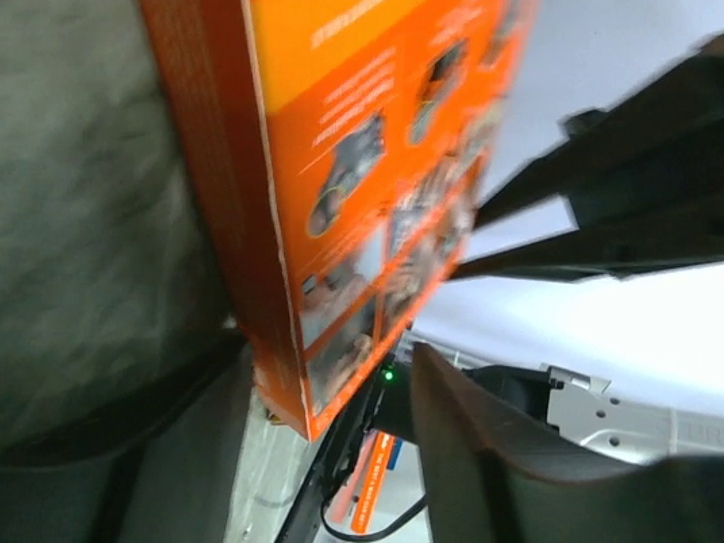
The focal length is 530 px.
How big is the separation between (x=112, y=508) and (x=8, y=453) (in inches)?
0.78

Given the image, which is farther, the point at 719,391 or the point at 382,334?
the point at 719,391

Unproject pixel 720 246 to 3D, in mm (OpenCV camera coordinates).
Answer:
(113, -8, 168)

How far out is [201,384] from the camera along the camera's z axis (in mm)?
104

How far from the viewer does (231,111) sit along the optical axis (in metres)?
0.08

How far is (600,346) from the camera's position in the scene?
2.418 feet

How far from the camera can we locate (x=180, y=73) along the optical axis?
0.08m

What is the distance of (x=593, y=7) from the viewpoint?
47.6cm

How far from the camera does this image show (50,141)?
0.215 feet

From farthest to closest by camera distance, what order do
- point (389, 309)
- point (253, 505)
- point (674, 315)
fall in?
point (674, 315)
point (253, 505)
point (389, 309)

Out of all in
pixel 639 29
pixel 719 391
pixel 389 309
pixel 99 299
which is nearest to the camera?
pixel 99 299

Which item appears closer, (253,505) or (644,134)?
(644,134)

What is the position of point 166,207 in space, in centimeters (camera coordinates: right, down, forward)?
(-3.5, -1.1, 9.5)

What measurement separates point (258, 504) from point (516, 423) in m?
0.18

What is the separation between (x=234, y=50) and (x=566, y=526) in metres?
0.07

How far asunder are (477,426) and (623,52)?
1.688 ft

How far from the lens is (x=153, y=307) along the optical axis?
0.10m

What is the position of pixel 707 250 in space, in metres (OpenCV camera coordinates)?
(0.111, -0.007, 0.171)

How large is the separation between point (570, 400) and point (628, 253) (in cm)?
24.8

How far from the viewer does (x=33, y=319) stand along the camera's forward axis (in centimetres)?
7.1

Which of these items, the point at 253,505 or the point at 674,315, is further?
the point at 674,315

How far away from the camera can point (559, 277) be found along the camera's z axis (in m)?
0.24

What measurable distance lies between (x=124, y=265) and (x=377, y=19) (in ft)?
0.19
